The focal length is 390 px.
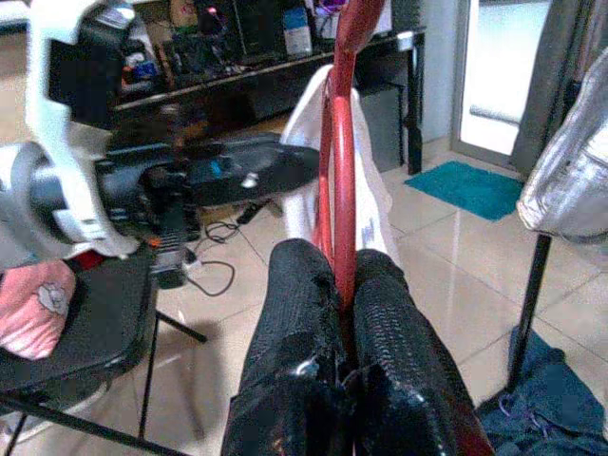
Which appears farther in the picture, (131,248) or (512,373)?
(512,373)

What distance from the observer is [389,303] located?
71 millimetres

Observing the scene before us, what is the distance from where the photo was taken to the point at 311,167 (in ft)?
0.632

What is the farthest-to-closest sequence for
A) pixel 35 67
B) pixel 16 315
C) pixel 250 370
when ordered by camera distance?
1. pixel 16 315
2. pixel 35 67
3. pixel 250 370

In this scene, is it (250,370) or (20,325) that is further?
(20,325)

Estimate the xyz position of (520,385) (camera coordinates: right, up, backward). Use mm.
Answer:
(486, -355, -861)

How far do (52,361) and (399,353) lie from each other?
0.884 m

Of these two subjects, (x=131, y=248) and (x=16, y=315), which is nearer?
(x=131, y=248)

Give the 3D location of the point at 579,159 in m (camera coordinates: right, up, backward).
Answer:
(0.326, 0.079, -0.451)

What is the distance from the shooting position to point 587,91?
52.7cm

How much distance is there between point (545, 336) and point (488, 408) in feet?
0.911

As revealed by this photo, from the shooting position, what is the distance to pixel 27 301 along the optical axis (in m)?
0.744

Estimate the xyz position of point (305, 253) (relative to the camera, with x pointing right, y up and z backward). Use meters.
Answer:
(0.001, -0.006, -0.084)

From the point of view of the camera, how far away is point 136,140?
0.580 ft

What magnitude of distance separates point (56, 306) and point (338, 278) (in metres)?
0.895

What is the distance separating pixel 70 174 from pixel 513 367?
0.924m

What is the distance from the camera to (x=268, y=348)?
63mm

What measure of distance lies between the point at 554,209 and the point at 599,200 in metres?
0.062

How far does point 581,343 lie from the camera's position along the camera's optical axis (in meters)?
0.955

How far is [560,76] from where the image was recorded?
1.172m

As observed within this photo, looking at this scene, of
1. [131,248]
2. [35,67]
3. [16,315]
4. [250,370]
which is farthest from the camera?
[16,315]

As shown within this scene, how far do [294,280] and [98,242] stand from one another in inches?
5.78

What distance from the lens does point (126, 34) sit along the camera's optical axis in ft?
0.503
